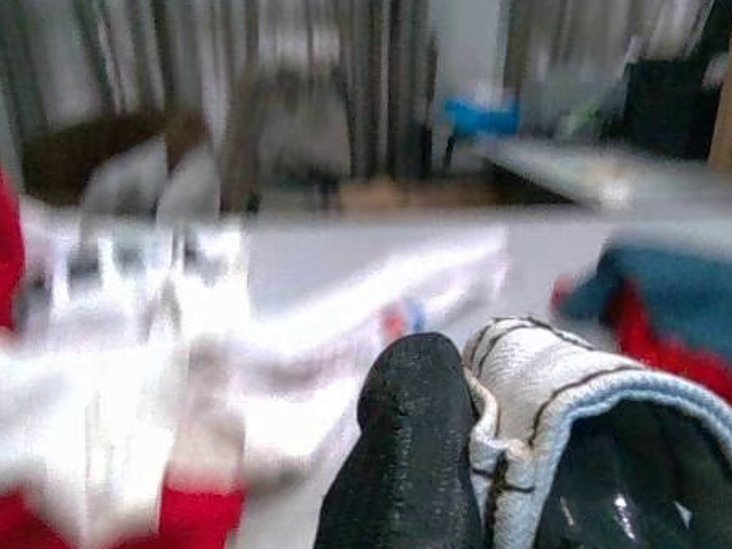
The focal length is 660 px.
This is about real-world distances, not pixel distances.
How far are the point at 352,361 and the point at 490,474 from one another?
0.45 metres

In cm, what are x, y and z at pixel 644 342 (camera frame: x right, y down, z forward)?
(22.5, 5.5, 51.2)

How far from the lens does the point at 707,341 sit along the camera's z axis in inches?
18.50

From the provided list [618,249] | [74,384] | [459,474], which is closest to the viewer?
[459,474]

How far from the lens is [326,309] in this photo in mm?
577

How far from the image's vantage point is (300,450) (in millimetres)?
379

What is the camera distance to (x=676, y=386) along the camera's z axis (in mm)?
64

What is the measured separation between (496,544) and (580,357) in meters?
0.02

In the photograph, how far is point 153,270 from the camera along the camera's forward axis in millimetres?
559

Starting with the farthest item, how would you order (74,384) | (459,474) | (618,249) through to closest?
(618,249)
(74,384)
(459,474)

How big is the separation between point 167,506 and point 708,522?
0.975 ft

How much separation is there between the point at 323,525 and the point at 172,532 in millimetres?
284

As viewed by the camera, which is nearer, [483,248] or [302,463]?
[302,463]

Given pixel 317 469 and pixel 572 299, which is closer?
pixel 317 469

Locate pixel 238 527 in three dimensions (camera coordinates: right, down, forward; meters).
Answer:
(-0.067, 0.134, 0.347)

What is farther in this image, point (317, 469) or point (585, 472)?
point (317, 469)

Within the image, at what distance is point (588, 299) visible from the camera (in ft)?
1.94

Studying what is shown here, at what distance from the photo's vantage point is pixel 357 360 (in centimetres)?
51.5

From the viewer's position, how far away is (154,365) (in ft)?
1.28

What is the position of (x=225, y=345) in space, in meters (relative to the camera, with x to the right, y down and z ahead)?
(-0.086, 0.045, 0.413)

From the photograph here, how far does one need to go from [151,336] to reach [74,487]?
199mm

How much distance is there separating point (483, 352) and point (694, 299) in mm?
480

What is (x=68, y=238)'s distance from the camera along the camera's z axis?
1.795 feet
